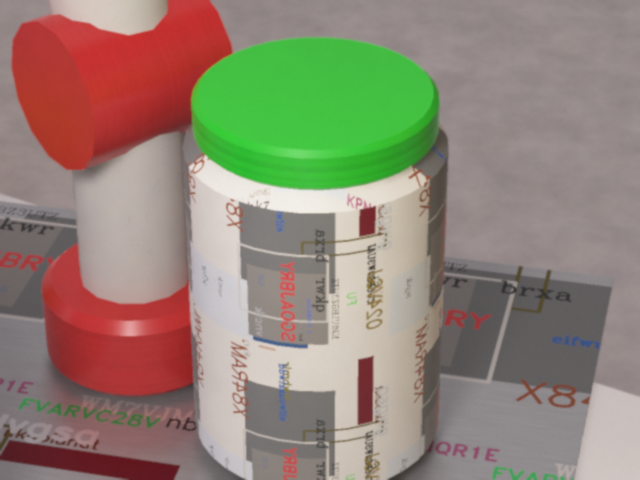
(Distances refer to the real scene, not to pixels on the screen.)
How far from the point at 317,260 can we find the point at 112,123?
9.4 centimetres

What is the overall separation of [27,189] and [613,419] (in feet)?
5.562

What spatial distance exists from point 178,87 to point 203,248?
0.216 ft

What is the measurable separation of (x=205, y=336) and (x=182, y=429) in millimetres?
63

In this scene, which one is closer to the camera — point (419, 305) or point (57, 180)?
point (419, 305)

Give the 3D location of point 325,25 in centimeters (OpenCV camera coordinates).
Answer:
(0.8, -29.6, 273.3)

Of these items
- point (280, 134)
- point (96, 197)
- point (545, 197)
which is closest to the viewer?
point (280, 134)

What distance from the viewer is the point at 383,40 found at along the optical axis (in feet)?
8.841

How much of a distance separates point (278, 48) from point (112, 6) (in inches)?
2.32

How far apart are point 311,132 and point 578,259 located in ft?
5.346

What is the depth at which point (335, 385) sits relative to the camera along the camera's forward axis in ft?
2.194

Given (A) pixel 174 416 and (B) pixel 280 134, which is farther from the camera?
(A) pixel 174 416

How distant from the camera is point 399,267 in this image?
654mm

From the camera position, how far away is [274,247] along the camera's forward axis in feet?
2.102

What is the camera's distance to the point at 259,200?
0.635 meters

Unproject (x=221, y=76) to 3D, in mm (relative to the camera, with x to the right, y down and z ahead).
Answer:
(-33, -55, 667)

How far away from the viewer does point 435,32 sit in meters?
2.715

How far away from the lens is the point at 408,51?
266.7 centimetres

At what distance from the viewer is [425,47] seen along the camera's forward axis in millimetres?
2677

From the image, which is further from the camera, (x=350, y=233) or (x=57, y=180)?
(x=57, y=180)

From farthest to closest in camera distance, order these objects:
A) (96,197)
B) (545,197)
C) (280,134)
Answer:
(545,197) → (96,197) → (280,134)

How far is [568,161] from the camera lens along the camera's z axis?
95.27 inches

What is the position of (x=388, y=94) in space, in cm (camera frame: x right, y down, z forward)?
(2.3, -4.8, 65.6)
